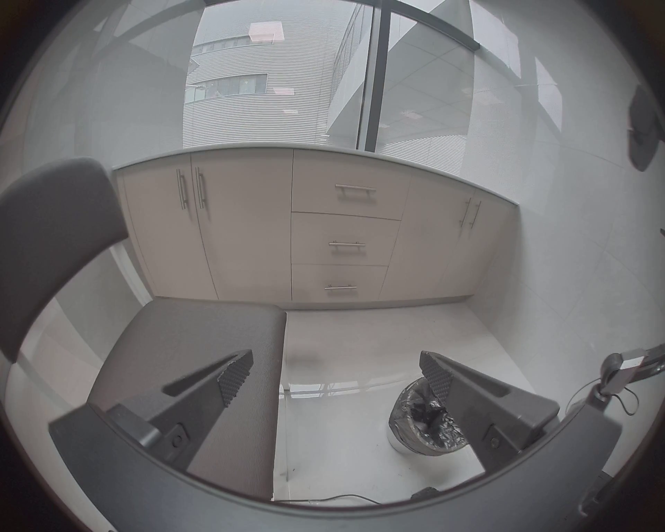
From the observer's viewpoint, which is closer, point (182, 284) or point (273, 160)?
point (273, 160)

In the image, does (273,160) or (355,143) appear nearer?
(273,160)

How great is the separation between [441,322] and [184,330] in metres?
1.207

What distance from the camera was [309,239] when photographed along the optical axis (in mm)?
690

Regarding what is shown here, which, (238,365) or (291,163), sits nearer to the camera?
(238,365)

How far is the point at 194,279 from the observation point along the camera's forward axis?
699 mm

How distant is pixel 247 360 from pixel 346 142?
114.9cm

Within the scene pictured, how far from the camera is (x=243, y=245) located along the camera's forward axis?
65.9 cm

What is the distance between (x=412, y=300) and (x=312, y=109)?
1269mm

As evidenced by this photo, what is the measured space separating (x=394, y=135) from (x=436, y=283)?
0.933 m

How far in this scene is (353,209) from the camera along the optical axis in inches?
25.54

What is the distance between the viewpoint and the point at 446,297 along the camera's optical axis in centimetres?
102.1

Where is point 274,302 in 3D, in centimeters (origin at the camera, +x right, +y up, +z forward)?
(-28.0, -17.5, 83.5)

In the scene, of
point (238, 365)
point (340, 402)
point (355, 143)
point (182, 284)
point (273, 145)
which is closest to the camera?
point (238, 365)

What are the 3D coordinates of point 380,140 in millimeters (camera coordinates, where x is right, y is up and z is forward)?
(289, 762, 933)

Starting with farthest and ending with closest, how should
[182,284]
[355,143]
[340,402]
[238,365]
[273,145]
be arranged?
1. [355,143]
2. [182,284]
3. [340,402]
4. [273,145]
5. [238,365]

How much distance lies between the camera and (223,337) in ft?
0.941

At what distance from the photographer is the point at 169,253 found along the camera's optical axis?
612mm

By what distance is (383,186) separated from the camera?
61.4 centimetres

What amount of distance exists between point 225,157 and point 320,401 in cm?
91.6

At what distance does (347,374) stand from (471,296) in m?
1.050

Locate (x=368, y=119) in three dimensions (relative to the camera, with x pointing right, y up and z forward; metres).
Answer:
(0.198, 0.812, 0.808)

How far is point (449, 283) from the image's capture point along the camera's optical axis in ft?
3.119
